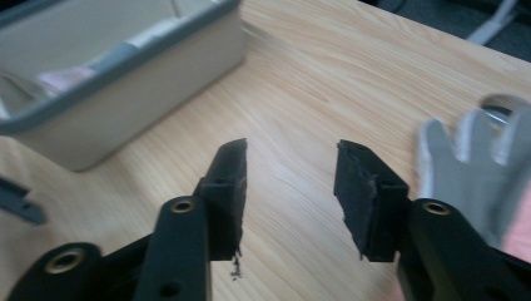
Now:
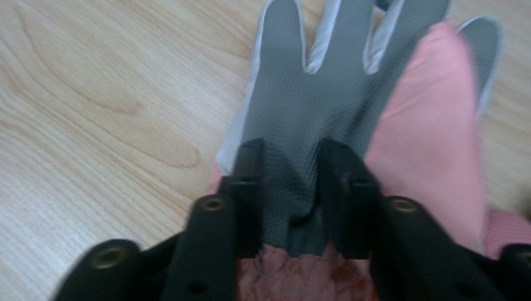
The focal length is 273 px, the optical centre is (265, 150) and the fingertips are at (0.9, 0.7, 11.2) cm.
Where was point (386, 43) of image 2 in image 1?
[510, 148]
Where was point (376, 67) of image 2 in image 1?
[503, 160]
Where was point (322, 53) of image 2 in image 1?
[462, 150]
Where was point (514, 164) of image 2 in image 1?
out of view
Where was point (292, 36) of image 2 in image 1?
[442, 141]
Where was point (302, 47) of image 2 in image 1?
[448, 146]
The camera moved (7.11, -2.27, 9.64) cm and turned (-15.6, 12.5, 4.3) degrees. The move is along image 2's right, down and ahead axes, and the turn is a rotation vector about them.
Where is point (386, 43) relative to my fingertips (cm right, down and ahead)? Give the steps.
In image 1: (510, 148)
Lens distortion: small, but the parallax is too slight for a reliable depth
Depth ≈ 11.0 cm
Right of the camera = (x − centre x) × depth / focal length = (386 − 265) × 11.0 / 273 = 4.9 cm
Down from the camera = (y − centre y) × depth / focal length = (43 − 150) × 11.0 / 273 = -4.3 cm
Offset = (right, down, depth) − fingertips = (4.9, -4.3, 11.0) − (0.9, 0.7, 11.2) = (4.0, -5.0, -0.2) cm
Would the fingertips close on that exact spot? no
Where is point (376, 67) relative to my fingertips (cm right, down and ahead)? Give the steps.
In image 1: (503, 160)
Lens distortion: too large to triangulate
Depth ≈ 10.6 cm
Right of the camera = (x − centre x) × depth / focal length = (376 − 265) × 10.6 / 273 = 4.3 cm
Down from the camera = (y − centre y) × depth / focal length = (67 − 150) × 10.6 / 273 = -3.2 cm
Offset = (right, down, depth) − fingertips = (4.3, -3.2, 10.6) − (0.9, 0.7, 11.2) = (3.4, -3.9, -0.6) cm
Would the fingertips close on that exact spot? no
